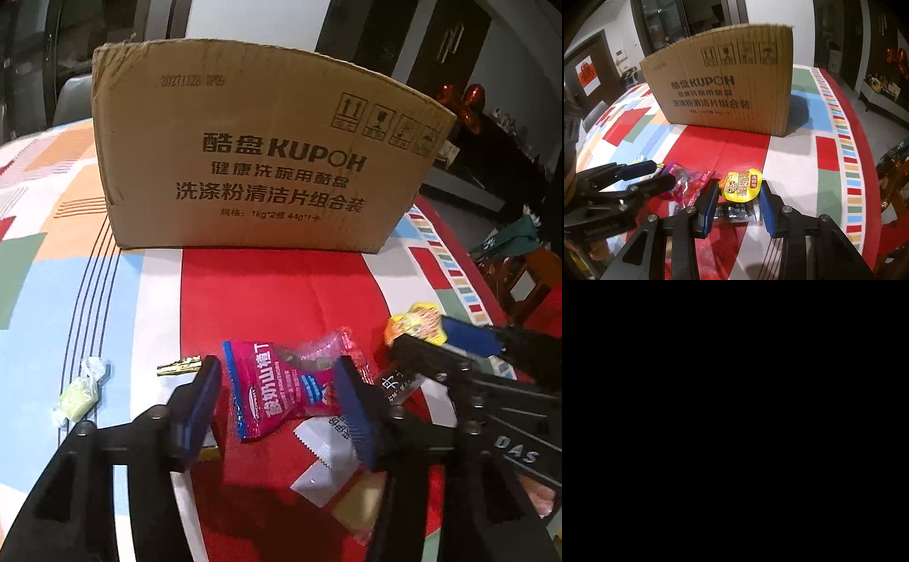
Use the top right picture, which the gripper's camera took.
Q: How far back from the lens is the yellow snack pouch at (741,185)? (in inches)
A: 4.5 inches
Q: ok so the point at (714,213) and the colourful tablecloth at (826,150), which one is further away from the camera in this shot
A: The colourful tablecloth at (826,150)
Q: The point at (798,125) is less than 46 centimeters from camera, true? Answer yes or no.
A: Yes
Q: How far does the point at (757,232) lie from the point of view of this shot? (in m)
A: 0.116 meters
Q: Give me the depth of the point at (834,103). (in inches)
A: 9.1 inches
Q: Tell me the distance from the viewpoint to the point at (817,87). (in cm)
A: 28.3 centimeters
